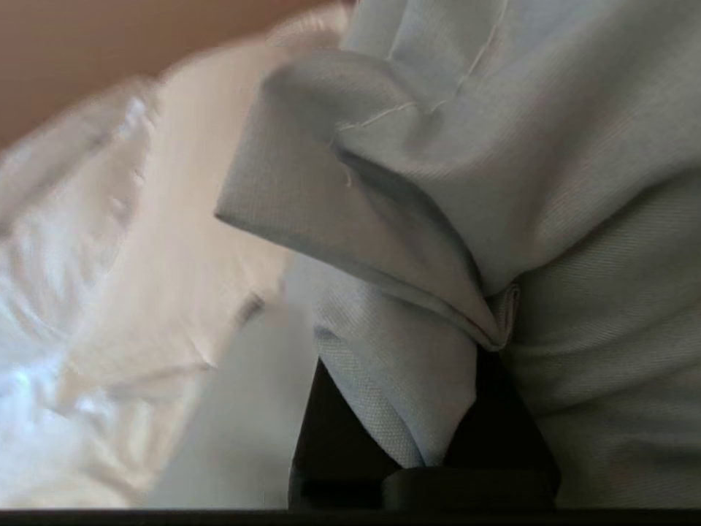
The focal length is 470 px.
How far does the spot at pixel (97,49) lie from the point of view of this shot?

The depth at the spot at pixel (97,49) is 196.8 cm.

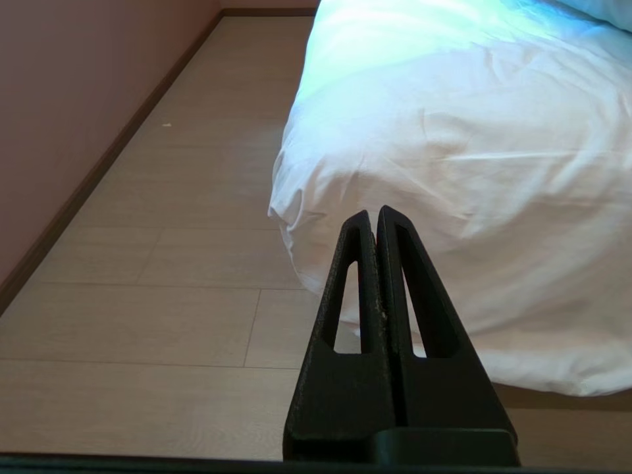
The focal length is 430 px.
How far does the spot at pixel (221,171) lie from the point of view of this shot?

The depth at the spot at pixel (221,171) is 133.8 cm.

